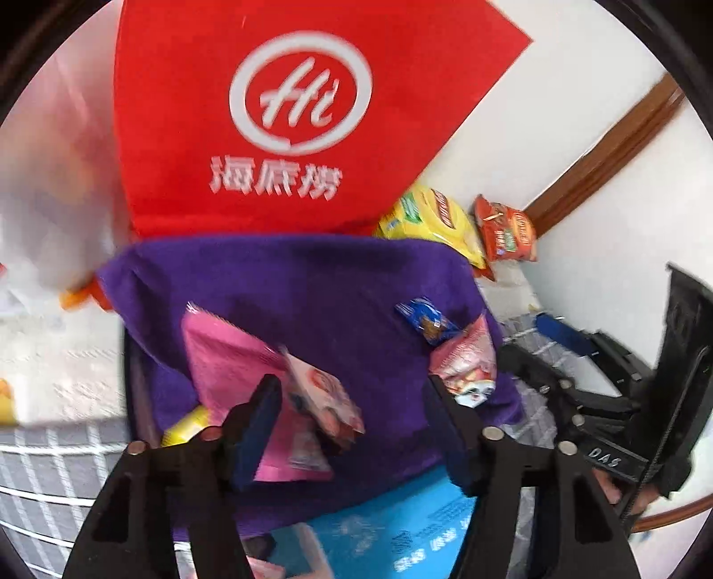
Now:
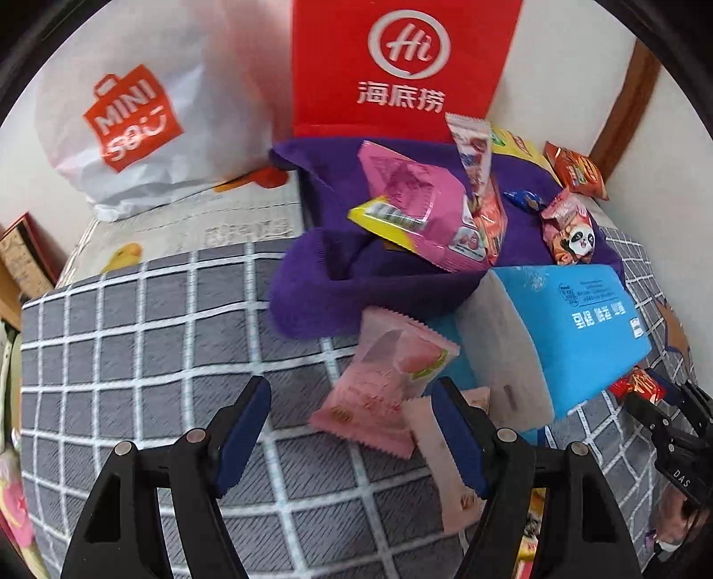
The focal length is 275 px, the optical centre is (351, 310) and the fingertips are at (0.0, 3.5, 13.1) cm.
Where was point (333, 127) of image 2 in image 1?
[181, 220]
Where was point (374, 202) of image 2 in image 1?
[189, 423]
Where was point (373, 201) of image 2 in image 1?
[188, 420]
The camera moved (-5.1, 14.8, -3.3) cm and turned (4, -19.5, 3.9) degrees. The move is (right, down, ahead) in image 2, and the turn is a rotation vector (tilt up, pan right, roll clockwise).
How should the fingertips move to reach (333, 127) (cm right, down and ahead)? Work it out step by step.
Match in image 1: (181, 220)
Lens distortion: too large to triangulate
Estimated depth: about 24.7 cm
Right of the camera: about -1.9 cm
Down from the camera: about -19.7 cm
From the fingertips = (right, down, depth) - fingertips = (-1.9, -19.7, 24.7) - (0.0, 3.5, 13.1) = (-1.9, -23.2, 11.6) cm
Is that point where the fingertips would close? no
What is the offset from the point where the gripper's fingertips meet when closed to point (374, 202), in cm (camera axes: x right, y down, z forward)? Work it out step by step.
Match in image 1: (189, 423)
Lens distortion: too large to triangulate
Estimated depth: about 17.2 cm
Right of the camera: about 1.5 cm
Down from the camera: about -7.1 cm
From the fingertips = (right, down, depth) - fingertips = (1.5, -7.1, 17.2) - (0.0, 3.5, 13.1) = (1.5, -10.6, 4.1) cm
Is that point where the fingertips would close? no
